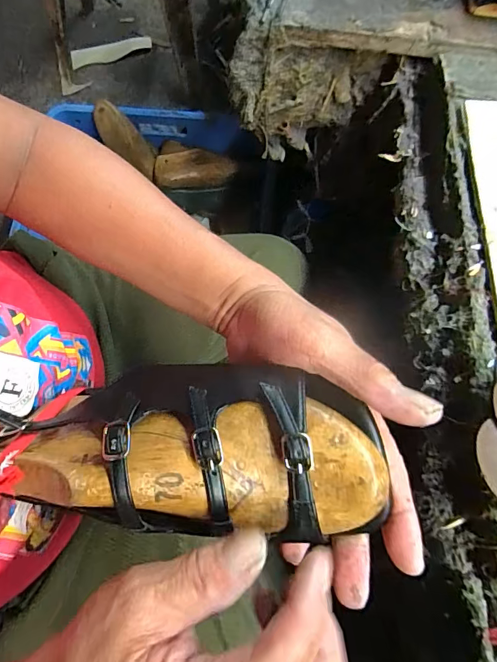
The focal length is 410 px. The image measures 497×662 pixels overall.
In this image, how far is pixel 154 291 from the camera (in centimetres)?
30.7

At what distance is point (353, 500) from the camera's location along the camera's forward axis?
22.8 centimetres

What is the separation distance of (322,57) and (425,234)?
21.3 cm

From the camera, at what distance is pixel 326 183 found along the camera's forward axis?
21.77 inches

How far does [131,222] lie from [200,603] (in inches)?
8.88

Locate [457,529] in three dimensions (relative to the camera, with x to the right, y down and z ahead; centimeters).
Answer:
(13.7, 13.0, 33.2)

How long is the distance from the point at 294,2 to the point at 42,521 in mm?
492

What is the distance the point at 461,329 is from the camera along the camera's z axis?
1.091 feet

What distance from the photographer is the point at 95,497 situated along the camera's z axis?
0.208 m

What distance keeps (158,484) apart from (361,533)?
0.113 m

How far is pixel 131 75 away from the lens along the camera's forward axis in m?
1.078

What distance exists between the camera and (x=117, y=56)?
1082 millimetres

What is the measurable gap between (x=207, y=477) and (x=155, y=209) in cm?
18.2

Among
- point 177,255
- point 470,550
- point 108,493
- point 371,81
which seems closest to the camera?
point 108,493

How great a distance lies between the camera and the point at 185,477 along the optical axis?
0.725 feet

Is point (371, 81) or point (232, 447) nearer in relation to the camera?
point (232, 447)

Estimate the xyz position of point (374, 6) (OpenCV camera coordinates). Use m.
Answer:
(0.114, -0.302, 0.359)

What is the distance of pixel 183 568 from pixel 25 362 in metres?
0.174

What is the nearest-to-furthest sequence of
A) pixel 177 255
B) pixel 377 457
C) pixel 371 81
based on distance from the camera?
pixel 377 457, pixel 177 255, pixel 371 81

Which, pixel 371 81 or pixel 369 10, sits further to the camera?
pixel 371 81

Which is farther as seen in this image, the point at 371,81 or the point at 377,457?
the point at 371,81

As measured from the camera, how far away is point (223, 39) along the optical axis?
1.115 metres

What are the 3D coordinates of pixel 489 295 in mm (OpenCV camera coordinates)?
(169, -31, 327)
